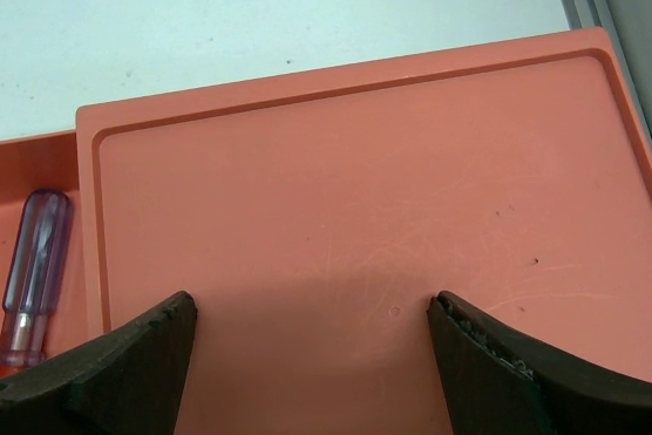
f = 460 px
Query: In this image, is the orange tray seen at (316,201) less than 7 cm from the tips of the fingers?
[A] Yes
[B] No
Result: A
